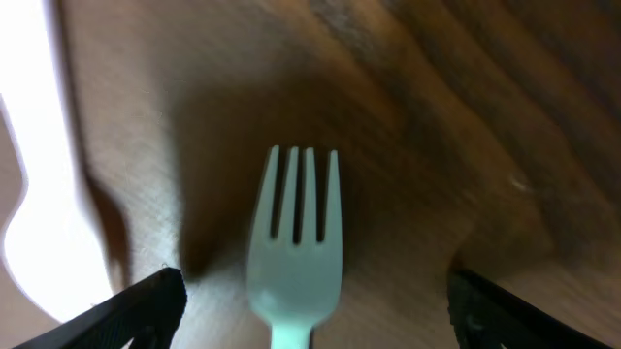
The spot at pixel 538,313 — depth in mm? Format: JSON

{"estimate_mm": 65}

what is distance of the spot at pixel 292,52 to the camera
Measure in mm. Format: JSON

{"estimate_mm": 75}

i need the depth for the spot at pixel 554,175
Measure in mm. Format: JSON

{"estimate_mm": 84}

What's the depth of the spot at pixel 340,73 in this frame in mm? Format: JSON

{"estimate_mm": 76}

